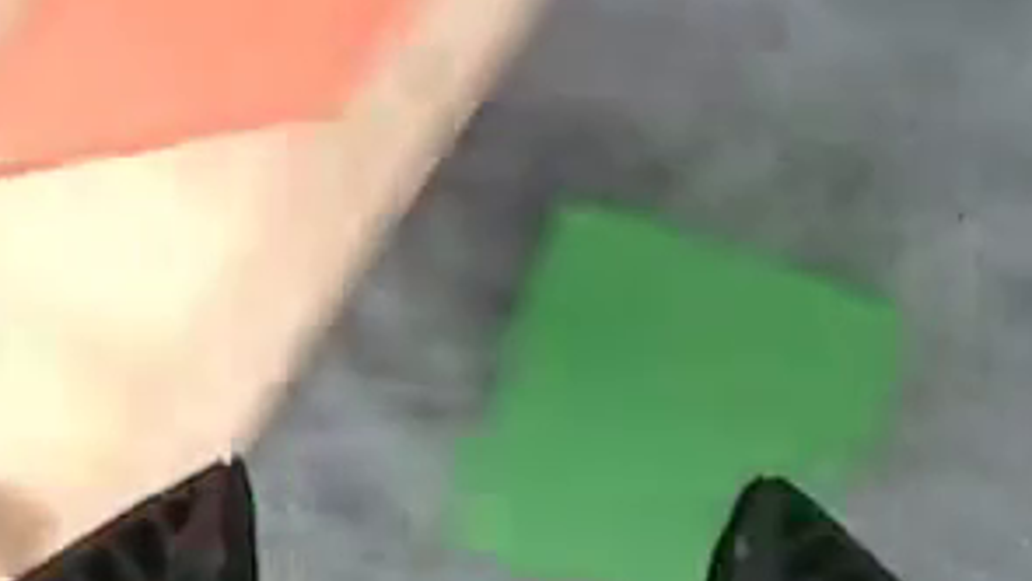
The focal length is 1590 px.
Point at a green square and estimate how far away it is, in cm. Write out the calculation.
Pixel: (680, 404)
Endpoints: (496, 362), (840, 483)
Size in pixels = √((840 − 496)² + (483 − 362)²) = 365 px
Physical size ≈ 3.5 cm
Distance from the camera = focal length × physical size ÷ size in pixels = 1590 × 3.5 ÷ 365 = 15.2 cm
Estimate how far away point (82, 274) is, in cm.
15.5
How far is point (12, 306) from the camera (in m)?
0.156
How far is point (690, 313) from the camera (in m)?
0.150
